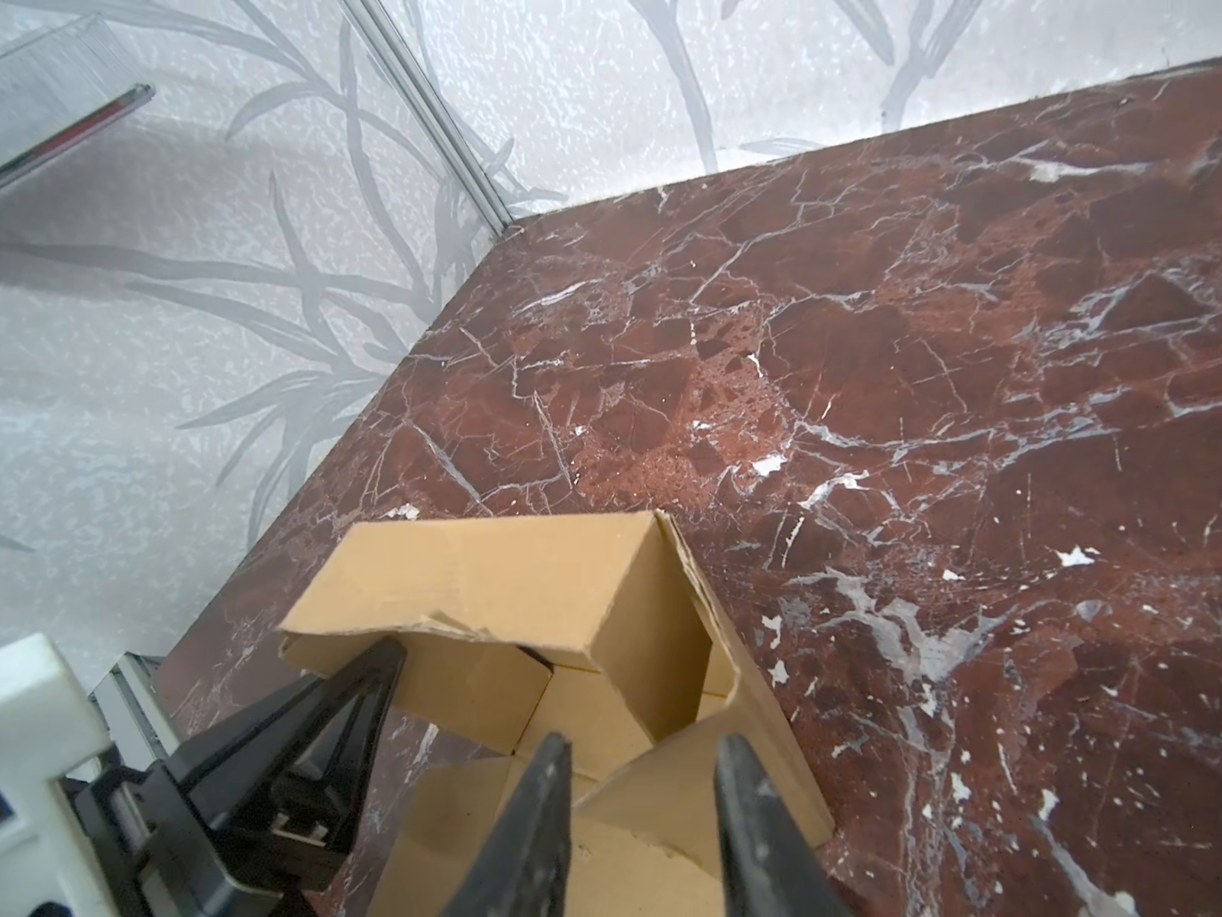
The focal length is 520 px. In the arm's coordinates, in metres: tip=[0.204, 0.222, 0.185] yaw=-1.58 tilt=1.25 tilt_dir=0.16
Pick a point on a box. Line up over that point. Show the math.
Box: at (641, 676)
Spot straight below the gripper: (822, 871)
Offset right in the picture ≈ -0.021 m
Offset up in the picture ≈ 0.035 m
Picture right, in the arm's axes = (cos(yaw), sin(yaw)) = (cos(-1.58), sin(-1.58)) = (-0.009, -1.000)
Picture up, in the arm's axes = (-sin(yaw), cos(yaw)) = (1.000, -0.009)
Move = offset right * picture right + offset up * picture up = -0.021 * (-0.009, -1.000) + 0.035 * (1.000, -0.009) = (0.035, 0.021) m
Goal = tip + move = (0.204, 0.222) + (0.035, 0.021) = (0.239, 0.243) m
Distance to move = sqrt(0.035^2 + 0.021^2) = 0.041 m
Already lined up (within 0.02 m)? 0.041 >= 0.02, so no
